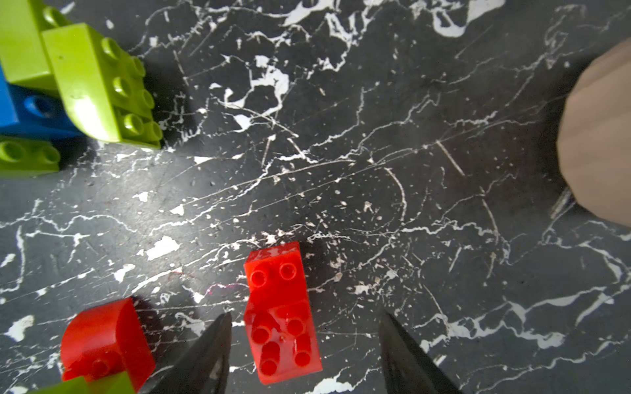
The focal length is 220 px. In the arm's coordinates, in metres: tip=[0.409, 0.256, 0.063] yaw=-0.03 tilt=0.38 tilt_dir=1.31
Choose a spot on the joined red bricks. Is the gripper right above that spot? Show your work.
Joined red bricks: pixel (281, 313)
Spot straight below the gripper: (305, 307)
Gap right in the picture ≈ -0.011 m
Gap up in the picture ≈ -0.002 m
Picture right, in the arm's axes = (cos(yaw), sin(yaw)) = (cos(-0.03), sin(-0.03)) = (1.000, -0.030)
Picture up, in the arm's axes = (-sin(yaw), cos(yaw)) = (0.030, 1.000)
Move = gap right · picture right + gap up · picture up = -0.011 · (1.000, -0.030) + (-0.002) · (0.030, 1.000) = (-0.011, -0.002) m
New position = tip + move = (0.409, 0.256) + (-0.011, -0.002) = (0.398, 0.254) m
Distance to move = √((-0.011)² + (-0.002)²) = 0.011 m
Lined up (within 0.02 m)? 0.011 < 0.02, so yes
